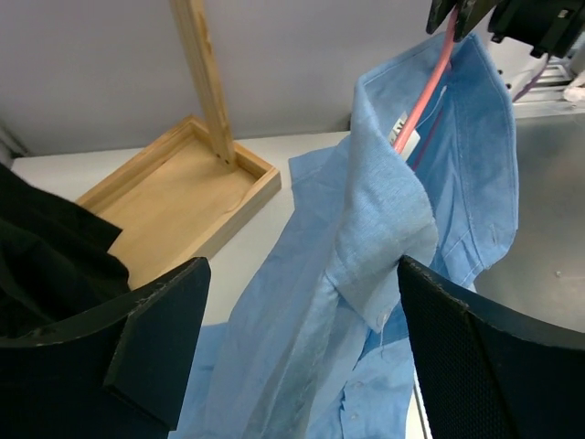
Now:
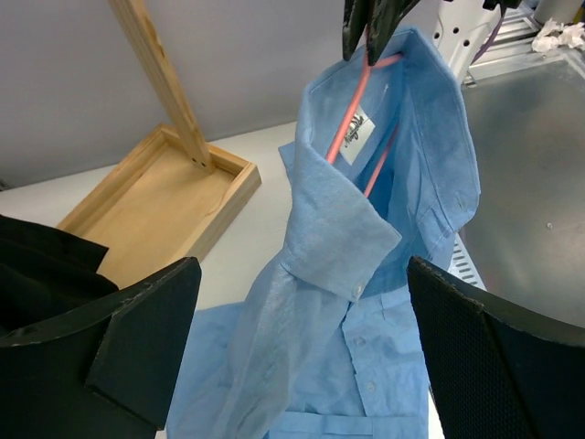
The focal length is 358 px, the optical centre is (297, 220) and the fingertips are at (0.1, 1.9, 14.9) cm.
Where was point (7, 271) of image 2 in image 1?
[43, 246]
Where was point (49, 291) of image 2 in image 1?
[74, 268]
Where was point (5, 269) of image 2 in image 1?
[42, 244]
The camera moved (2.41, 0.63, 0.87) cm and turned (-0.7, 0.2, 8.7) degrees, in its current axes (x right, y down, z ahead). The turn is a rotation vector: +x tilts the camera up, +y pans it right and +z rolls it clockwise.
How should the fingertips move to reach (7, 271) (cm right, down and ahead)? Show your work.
Same point in image 1: (43, 246)
Lens distortion: small
Without the rotation = (43, 246) rotated by (0.7, -0.2, -8.7) degrees = (48, 280)
Parallax in x = 48 − 7 = 41 px
Pixels from centre = 48 − 297 = -249 px
Depth = (focal length × move right − pixels from centre × move ahead) ÷ parallax = (358 × 2.41 − (-249) × 0.87) ÷ 41 = (862.78 − (-216.63)) ÷ 41 = 1079.41 ÷ 41 = 26.3 cm
Right of the camera ≈ -21.6 cm
Down from the camera ≈ 3.8 cm
Offset = (right, down, depth) − fingertips = (-21.6, 3.8, 26.3) − (0.1, 1.9, 14.9) = (-21.7, 1.9, 11.4) cm
Between the fingers? no
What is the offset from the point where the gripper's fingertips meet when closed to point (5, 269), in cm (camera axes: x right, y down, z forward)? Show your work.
Same point in image 1: (42, 244)
Lens distortion: small
Without the rotation = (42, 244) rotated by (0.7, -0.2, -8.7) degrees = (47, 278)
Parallax in x = 47 − 5 = 42 px
Pixels from centre = 47 − 297 = -250 px
Depth = (focal length × move right − pixels from centre × move ahead) ÷ parallax = (358 × 2.41 − (-250) × 0.87) ÷ 42 = (862.78 − (-217.5)) ÷ 42 = 1080.28 ÷ 42 = 25.7 cm
Right of the camera ≈ -21.2 cm
Down from the camera ≈ 3.6 cm
Offset = (right, down, depth) − fingertips = (-21.2, 3.6, 25.7) − (0.1, 1.9, 14.9) = (-21.3, 1.7, 10.8) cm
Between the fingers? no
